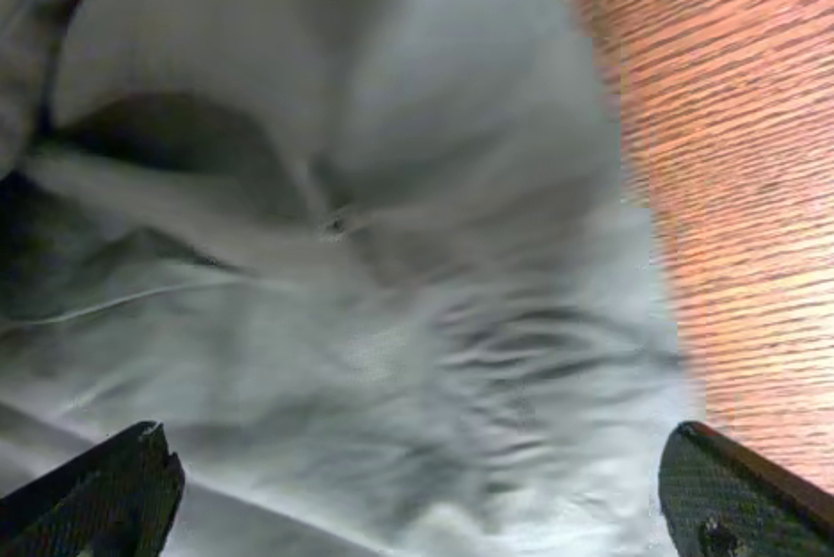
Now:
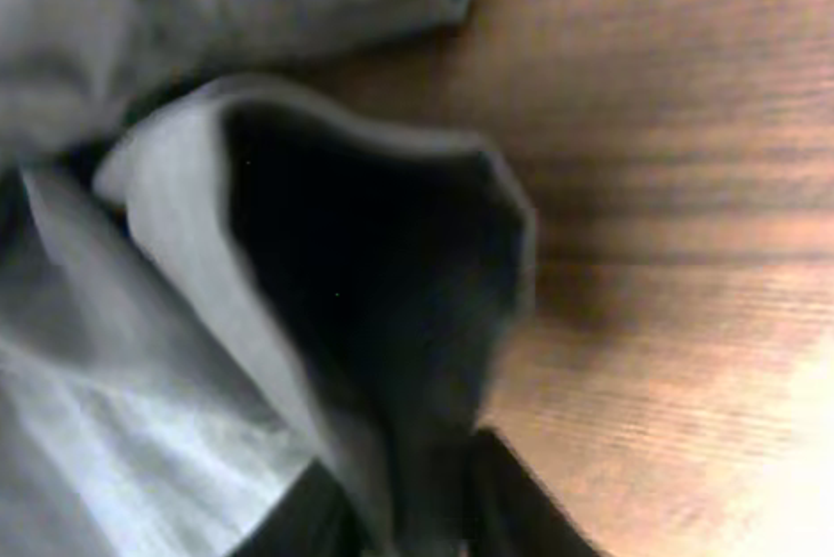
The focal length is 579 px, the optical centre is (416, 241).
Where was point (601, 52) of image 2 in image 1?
out of view
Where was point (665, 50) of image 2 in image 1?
out of view
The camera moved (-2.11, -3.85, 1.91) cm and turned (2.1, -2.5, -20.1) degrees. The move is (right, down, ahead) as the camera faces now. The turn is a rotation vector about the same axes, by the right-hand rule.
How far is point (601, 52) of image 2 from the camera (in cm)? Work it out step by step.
Same point in image 1: out of view, so can't triangulate
Depth ≈ 12.1 cm
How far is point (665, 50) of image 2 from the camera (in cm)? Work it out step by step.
Same point in image 1: out of view, so can't triangulate
Depth ≈ 11.5 cm
